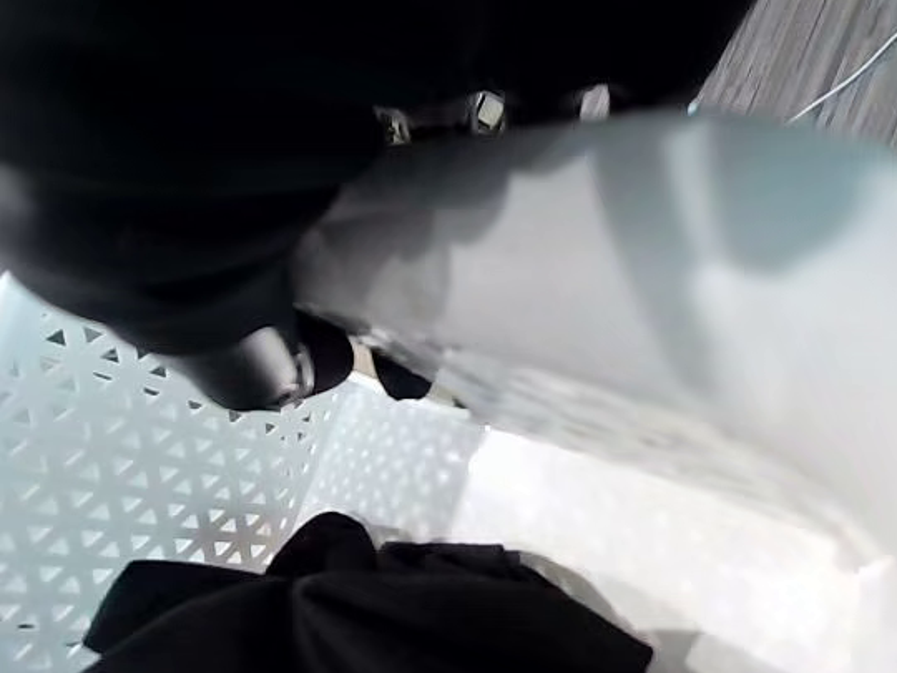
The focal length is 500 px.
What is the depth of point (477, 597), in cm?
14.4
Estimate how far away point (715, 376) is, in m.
0.059
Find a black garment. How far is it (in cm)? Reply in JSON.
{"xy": [341, 614], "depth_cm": 13.6}
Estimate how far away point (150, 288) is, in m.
0.063
